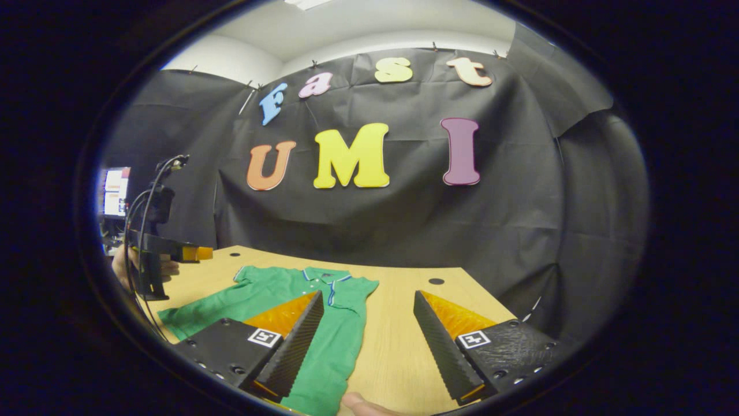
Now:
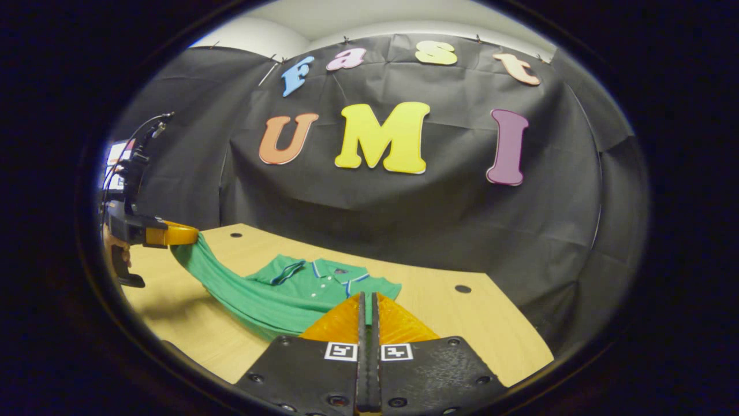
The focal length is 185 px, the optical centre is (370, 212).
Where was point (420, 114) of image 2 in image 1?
[380, 134]
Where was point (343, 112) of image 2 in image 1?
[316, 138]
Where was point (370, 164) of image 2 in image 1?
[343, 183]
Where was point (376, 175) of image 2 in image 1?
[349, 192]
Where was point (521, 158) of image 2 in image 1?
[475, 159]
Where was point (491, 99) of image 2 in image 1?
[444, 108]
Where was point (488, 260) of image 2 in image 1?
[461, 255]
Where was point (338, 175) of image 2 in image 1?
[317, 195]
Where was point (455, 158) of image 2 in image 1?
[414, 168]
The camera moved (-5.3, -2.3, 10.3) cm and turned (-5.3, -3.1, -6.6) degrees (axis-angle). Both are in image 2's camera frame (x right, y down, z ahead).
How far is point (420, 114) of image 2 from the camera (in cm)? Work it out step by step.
Match in image 1: (380, 134)
Lens distortion: too large to triangulate
Estimated depth ≈ 55.6 cm
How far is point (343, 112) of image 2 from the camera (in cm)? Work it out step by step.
Match in image 1: (316, 138)
Lens distortion: too large to triangulate
Estimated depth ≈ 65.6 cm
